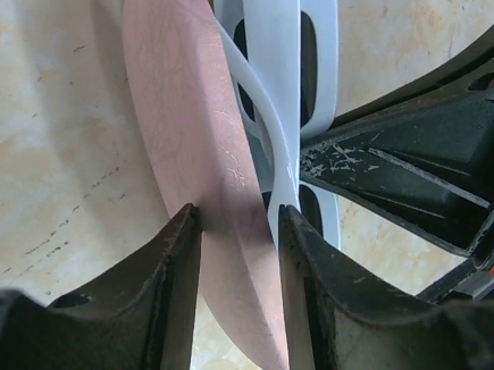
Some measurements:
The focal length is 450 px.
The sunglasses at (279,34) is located 63mm from the end effector's fingertips.
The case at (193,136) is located 32mm from the end effector's fingertips.
